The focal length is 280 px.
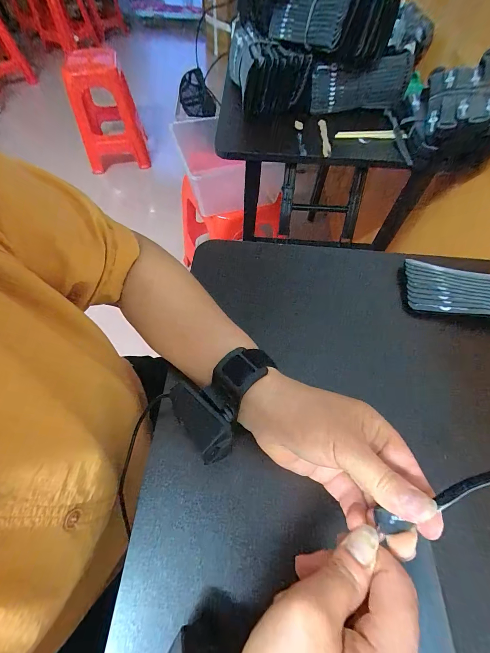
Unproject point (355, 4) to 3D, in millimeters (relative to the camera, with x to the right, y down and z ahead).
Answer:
(181, -529, 466)

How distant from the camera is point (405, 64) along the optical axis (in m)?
0.545

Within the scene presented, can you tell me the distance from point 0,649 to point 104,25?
2869 millimetres

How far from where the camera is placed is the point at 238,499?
0.865 feet

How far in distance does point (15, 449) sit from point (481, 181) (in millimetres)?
761

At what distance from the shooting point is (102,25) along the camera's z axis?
1.857 m

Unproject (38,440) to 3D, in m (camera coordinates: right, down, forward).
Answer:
(-0.135, 0.075, 0.181)

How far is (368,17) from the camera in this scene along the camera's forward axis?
0.477 metres

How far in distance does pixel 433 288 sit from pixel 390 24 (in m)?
0.494

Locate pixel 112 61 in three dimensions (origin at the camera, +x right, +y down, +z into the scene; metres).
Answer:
(-0.594, -1.177, 1.244)

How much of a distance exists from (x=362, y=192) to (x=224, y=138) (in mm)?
443

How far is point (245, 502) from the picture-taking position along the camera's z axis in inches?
10.30

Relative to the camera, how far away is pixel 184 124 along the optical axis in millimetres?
844

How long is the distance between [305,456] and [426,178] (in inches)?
24.00

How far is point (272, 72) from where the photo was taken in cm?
55.4

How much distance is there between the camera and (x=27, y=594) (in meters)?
0.169

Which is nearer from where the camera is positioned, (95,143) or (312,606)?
(312,606)

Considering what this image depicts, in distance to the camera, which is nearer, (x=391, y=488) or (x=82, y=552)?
(x=391, y=488)

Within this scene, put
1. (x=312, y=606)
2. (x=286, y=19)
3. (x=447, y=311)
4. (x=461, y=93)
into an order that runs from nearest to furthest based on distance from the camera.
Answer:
(x=312, y=606) < (x=447, y=311) < (x=461, y=93) < (x=286, y=19)

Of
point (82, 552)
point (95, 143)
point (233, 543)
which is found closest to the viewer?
point (82, 552)

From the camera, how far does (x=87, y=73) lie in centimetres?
122.2

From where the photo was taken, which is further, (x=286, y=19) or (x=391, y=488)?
(x=286, y=19)

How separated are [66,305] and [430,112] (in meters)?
0.634
